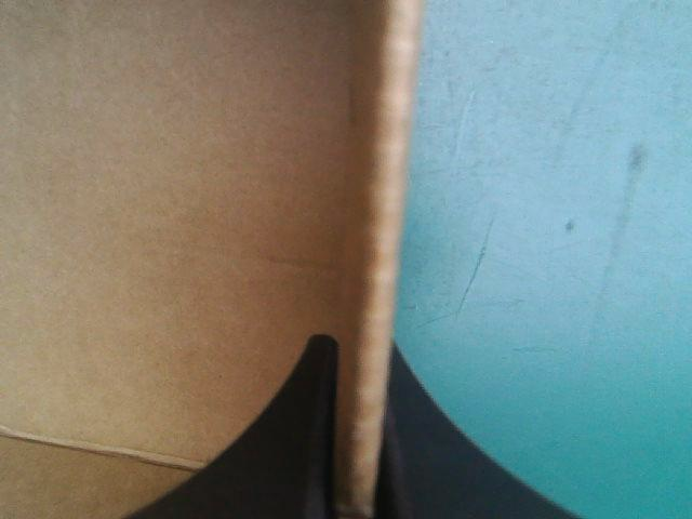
Query: Could you estimate how far the point at (114, 96) is from the camera? A rough figure will do.
Result: 199 mm
Query: please estimate depth for the point at (207, 374)
A rough figure will do.
Result: 212 mm
Query: For this image, determine the depth of the point at (178, 359). A rough figure will do.
Result: 213 mm
Query: Please report the distance between the lens and the point at (651, 237). A rough figure will do.
Result: 221 mm
Query: Work out how far the point at (625, 270) is from the camera's viewpoint. A rough figure will do.
Result: 224 mm
Query: Depth of the point at (514, 343) from the viewer? A rough figure will do.
Result: 230 mm
Query: How far away from the viewer does the point at (30, 220) sit? A rough figure will do.
Result: 209 mm
